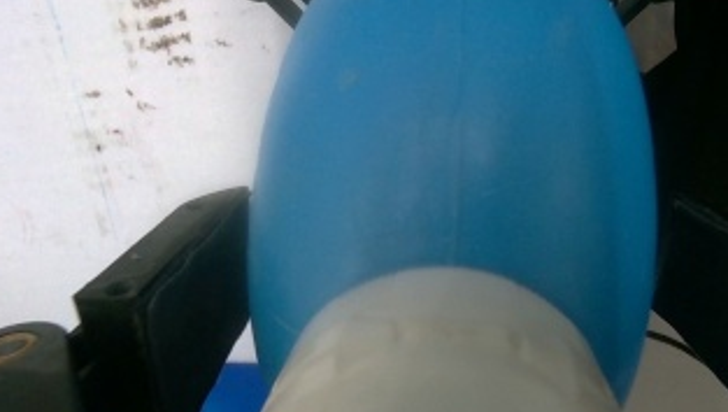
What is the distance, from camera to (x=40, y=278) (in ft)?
1.169

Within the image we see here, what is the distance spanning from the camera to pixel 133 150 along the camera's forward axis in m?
0.313

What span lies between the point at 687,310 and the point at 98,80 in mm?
314

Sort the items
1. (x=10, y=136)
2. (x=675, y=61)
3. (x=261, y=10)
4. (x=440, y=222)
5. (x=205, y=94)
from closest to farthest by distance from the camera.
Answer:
(x=440, y=222) → (x=261, y=10) → (x=205, y=94) → (x=10, y=136) → (x=675, y=61)

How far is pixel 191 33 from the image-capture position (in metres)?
0.283

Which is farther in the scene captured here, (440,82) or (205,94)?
(205,94)

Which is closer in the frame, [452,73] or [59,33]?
[452,73]

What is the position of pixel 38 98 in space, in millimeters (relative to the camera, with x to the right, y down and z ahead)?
(-191, -63, 312)

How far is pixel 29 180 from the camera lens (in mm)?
332

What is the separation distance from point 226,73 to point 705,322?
0.863 feet

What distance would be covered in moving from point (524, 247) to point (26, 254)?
1.229 ft

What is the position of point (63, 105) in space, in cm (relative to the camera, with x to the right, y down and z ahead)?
(-17.6, -5.9, 31.1)

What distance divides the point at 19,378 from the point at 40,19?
29.9 centimetres

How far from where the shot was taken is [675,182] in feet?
1.255

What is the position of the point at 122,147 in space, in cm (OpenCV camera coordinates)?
(-14.4, -3.5, 31.4)

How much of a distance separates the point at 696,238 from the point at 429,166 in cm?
5.2

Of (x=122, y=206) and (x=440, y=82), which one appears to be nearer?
(x=440, y=82)

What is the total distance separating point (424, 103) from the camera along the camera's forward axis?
0.233ft

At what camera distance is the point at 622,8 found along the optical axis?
12.0cm

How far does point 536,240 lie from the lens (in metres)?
0.069

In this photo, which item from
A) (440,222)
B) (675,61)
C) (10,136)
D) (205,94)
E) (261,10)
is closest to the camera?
(440,222)

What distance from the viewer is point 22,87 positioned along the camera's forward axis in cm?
31.1

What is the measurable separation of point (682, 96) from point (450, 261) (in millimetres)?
415
